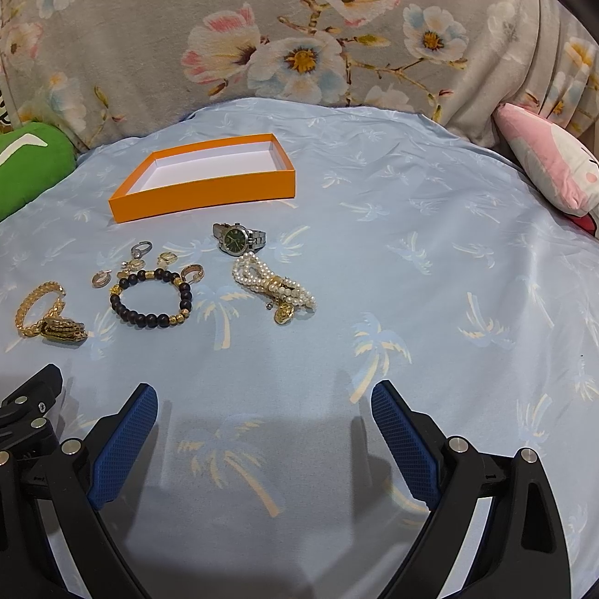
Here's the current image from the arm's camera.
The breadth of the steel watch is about 0.026 m.
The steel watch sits 0.215 m from the camera.
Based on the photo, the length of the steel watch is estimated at 0.040 m.
